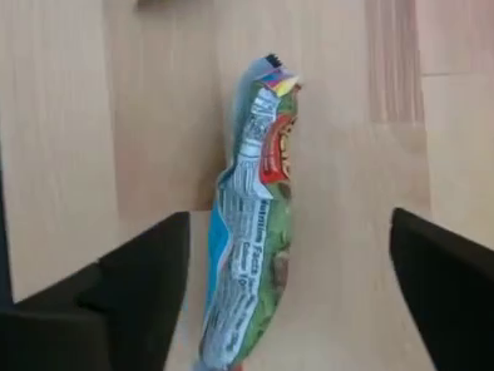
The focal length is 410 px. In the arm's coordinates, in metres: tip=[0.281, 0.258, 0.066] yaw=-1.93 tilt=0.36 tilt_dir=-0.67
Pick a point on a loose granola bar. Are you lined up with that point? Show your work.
Loose granola bar: pixel (251, 231)
Going straight down, the gripper lands at: (269, 208)
Gap right in the picture ~ -0.006 m
Gap up in the picture ~ -0.007 m
Picture right, in the arm's axes = (cos(yaw), sin(yaw)) = (cos(-1.93), sin(-1.93)) = (-0.352, -0.936)
Picture up, in the arm's axes = (-sin(yaw), cos(yaw)) = (0.936, -0.352)
Move = gap right * picture right + gap up * picture up = -0.006 * (-0.352, -0.936) + (-0.007) * (0.936, -0.352) = (-0.004, 0.008) m
Target = tip + move = (0.281, 0.258) + (-0.004, 0.008) = (0.277, 0.266) m
Distance to move = sqrt((-0.004)**2 + 0.008**2) = 0.009 m
Lined up (within 0.02 m)? 0.009 < 0.02, so yes
